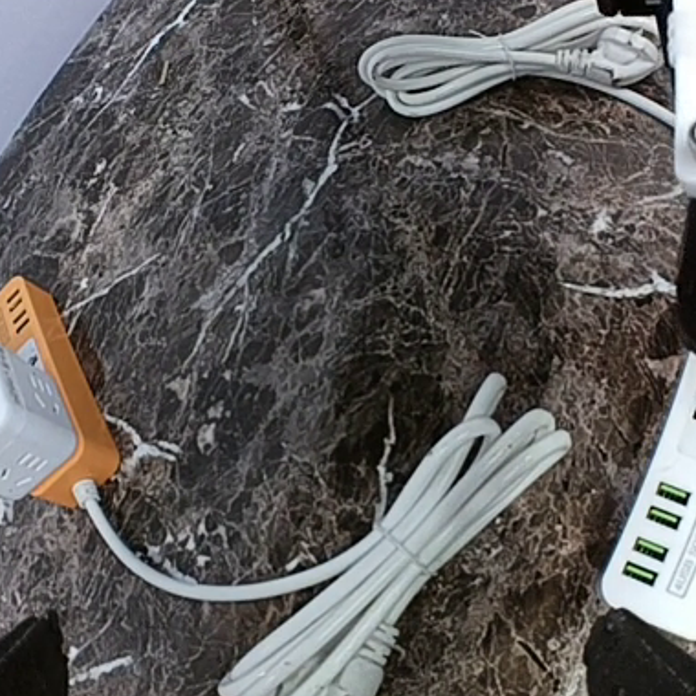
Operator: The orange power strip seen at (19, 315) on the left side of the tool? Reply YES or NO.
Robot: YES
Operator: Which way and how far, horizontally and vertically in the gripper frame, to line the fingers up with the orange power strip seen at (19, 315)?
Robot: Move the gripper 7.8 inches to the left and 2.3 inches down.
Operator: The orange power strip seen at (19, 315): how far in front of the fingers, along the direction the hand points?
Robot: 11.1 inches more.
